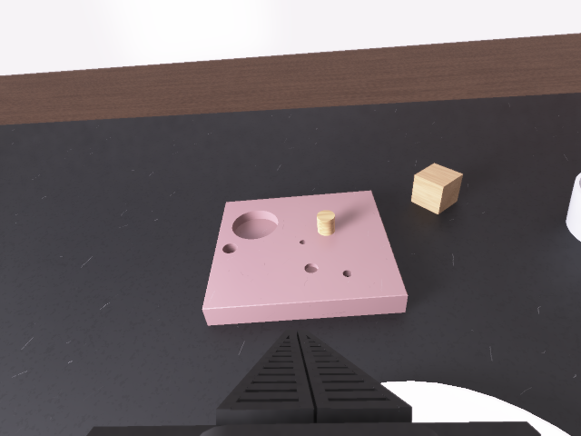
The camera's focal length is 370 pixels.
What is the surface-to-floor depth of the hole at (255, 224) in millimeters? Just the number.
9
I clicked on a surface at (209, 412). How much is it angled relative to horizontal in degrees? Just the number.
0
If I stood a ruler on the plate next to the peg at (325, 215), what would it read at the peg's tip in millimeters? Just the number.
15
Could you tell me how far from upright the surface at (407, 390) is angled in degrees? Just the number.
56
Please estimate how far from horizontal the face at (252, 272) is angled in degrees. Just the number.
0
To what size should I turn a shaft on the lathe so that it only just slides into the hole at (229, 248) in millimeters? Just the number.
12
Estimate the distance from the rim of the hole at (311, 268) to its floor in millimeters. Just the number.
4
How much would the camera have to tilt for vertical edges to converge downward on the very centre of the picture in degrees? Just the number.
53
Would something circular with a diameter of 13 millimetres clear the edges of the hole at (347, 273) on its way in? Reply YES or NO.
NO
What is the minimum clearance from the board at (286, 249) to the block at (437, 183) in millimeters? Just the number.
40
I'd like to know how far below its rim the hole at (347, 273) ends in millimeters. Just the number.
6
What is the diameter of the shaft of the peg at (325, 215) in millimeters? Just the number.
15
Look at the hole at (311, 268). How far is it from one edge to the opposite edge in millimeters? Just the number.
10
